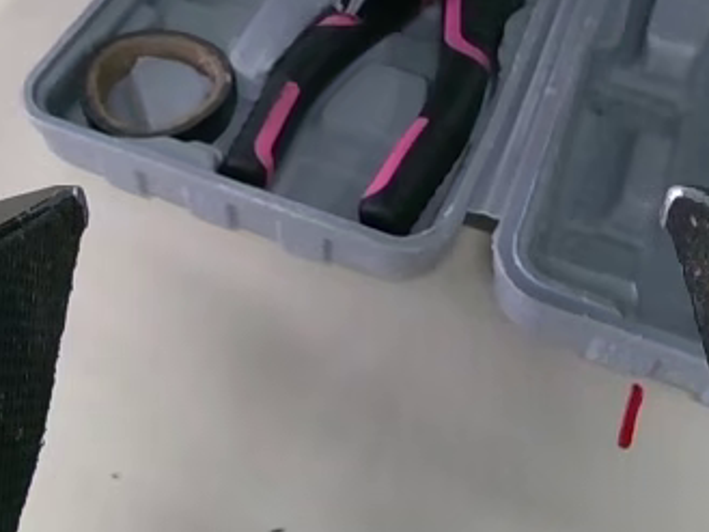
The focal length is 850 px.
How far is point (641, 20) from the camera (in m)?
0.256
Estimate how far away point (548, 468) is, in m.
0.183
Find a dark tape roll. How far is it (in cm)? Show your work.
Position in the image: (117, 54)
Edges: (85, 80), (233, 88)
Apparent span = sqrt((233 - 85)^2 + (88 - 80)^2) = 148 px
True span: about 4.2 cm
Distance = focal length * true span / apparent span = 850 * 4.2 / 148 = 24.1 cm
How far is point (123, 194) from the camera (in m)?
0.225
